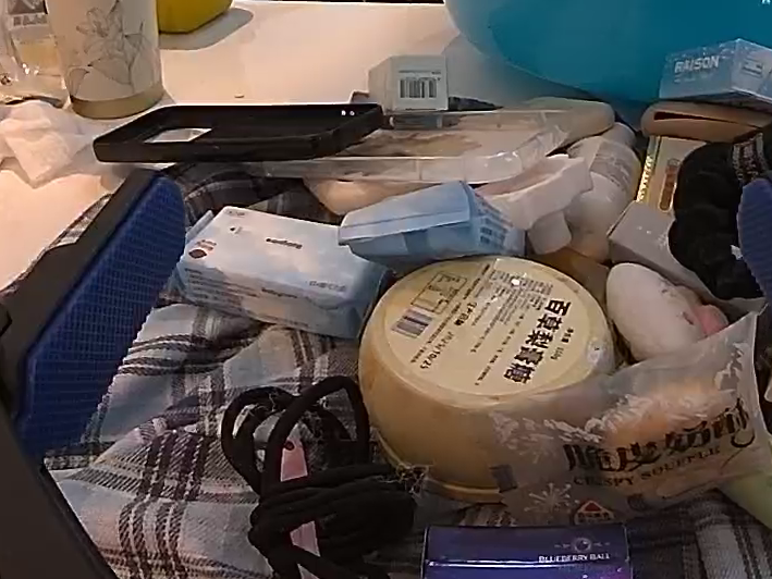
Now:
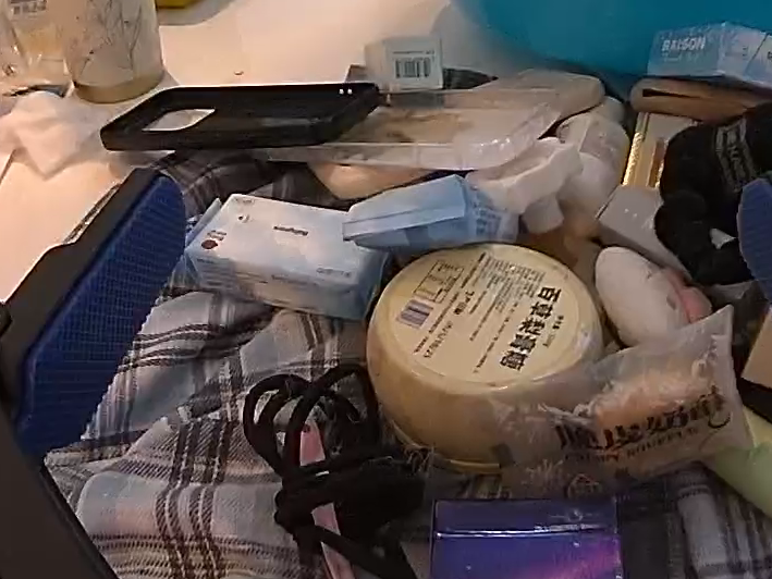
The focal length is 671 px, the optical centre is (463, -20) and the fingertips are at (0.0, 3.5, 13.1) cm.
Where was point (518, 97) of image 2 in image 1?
[527, 119]
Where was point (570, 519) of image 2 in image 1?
[577, 549]
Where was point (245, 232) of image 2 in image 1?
[236, 243]
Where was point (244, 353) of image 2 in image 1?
[227, 368]
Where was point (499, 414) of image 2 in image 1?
[501, 430]
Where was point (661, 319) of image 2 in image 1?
[677, 334]
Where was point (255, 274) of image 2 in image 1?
[244, 286]
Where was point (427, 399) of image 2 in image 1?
[423, 413]
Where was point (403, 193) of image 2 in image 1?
[404, 199]
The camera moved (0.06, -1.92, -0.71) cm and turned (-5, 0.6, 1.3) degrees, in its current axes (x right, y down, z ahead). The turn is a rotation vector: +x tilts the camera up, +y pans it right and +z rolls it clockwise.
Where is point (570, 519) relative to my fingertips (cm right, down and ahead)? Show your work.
Same point in image 1: (577, 549)
Lens distortion: significant, but it mostly cancels in the depth
Corrected for the turn = (577, 549) rotated by (5, -0.6, -1.3) degrees = (574, 452)
Disparity in y = 452 - 519 = -67 px
Pixels from centre = 452 - (-20) = 472 px
Depth = (focal length * move down - pixels from centre * move ahead) / disparity = (671 * (-1.92) - 472 * (-0.71)) / (-67) = (-1288.32 - (-335.12)) / (-67) = -953.2 / (-67) = 14.2 cm
Right of the camera: about 3.0 cm
Down from the camera: about 15.3 cm
Offset = (right, down, depth) - fingertips = (3.0, 15.3, 14.2) - (0.0, 3.5, 13.1) = (3.0, 11.8, 1.1) cm
Between the fingers? no
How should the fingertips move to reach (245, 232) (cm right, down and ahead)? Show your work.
Same point in image 1: (236, 243)
Lens distortion: significant, but it mostly cancels in the depth
Corrected for the turn = (236, 243) rotated by (5, -0.6, -1.3) degrees = (240, 183)
Disparity in y = 183 - 232 = -49 px
Pixels from centre = 183 - (-20) = 203 px
Depth = (focal length * move down - pixels from centre * move ahead) / disparity = (671 * (-1.92) - 203 * (-0.71)) / (-49) = (-1288.32 - (-144.13)) / (-49) = -1144.19 / (-49) = 23.4 cm
Right of the camera: about -8.4 cm
Down from the camera: about 9.7 cm
Offset = (right, down, depth) - fingertips = (-8.4, 9.7, 23.4) - (0.0, 3.5, 13.1) = (-8.4, 6.2, 10.3) cm
Between the fingers? no
